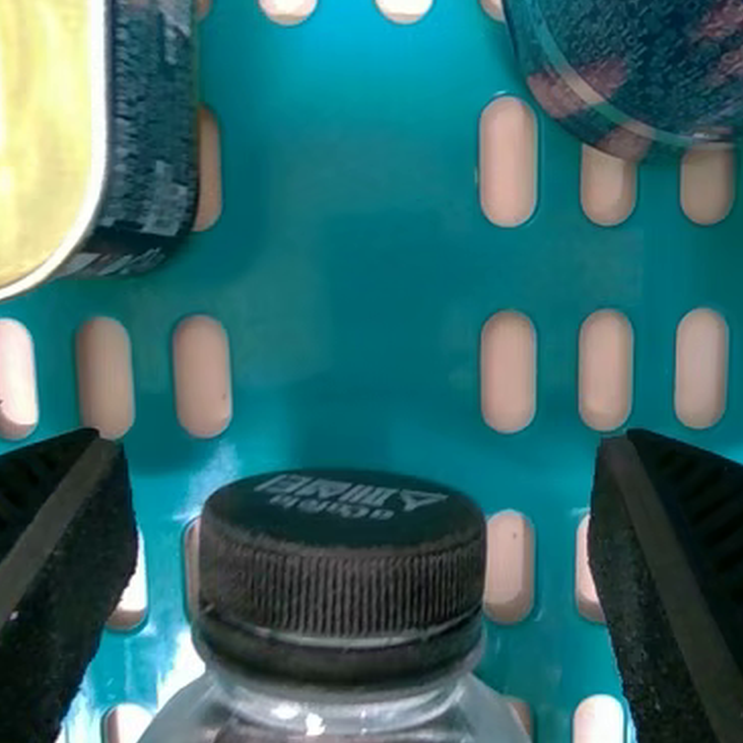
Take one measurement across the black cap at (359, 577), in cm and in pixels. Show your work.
Physical size ≈ 3.7 cm
Opposite edges: (200, 571), (481, 582)
Size in pixels = sqrt((481 - 200)^2 + (582 - 571)^2) = 281 px
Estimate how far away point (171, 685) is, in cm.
15.5
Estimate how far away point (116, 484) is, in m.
0.113
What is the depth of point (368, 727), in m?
0.101
